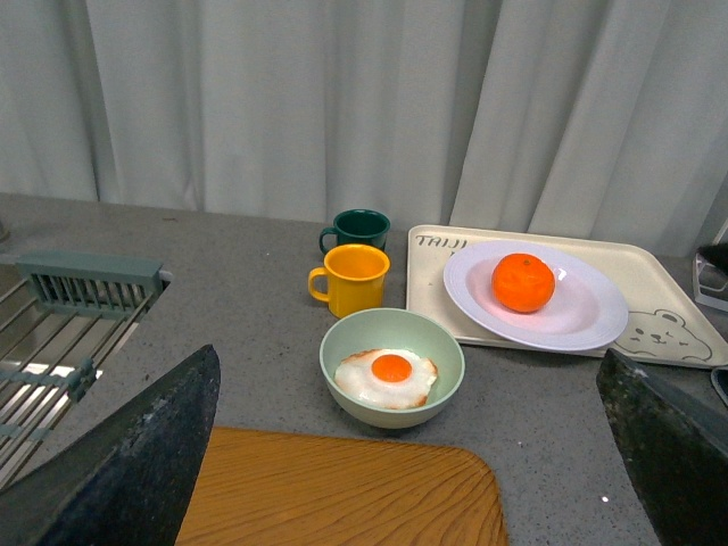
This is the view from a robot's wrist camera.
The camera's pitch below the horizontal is 33 degrees.
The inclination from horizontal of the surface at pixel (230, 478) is 1 degree.
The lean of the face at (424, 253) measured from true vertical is 90 degrees.
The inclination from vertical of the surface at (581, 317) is 74 degrees.
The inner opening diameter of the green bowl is 12.7 centimetres.
